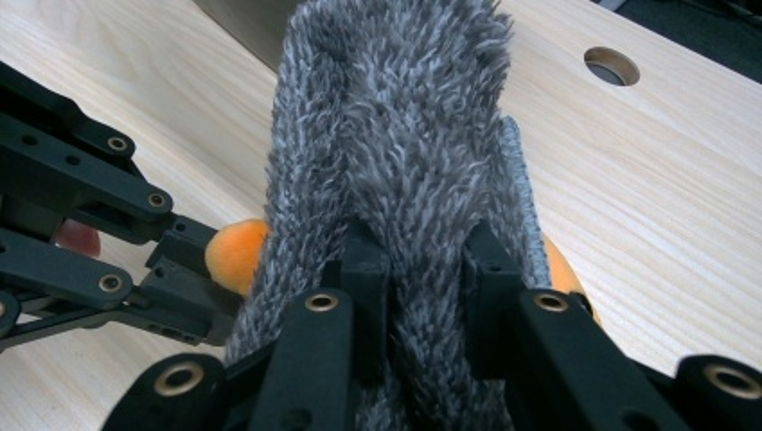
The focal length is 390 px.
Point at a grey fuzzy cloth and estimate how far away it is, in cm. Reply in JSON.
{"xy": [396, 155], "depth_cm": 8.1}
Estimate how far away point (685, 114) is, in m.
0.317
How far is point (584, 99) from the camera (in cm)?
31.0
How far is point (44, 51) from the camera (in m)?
0.263
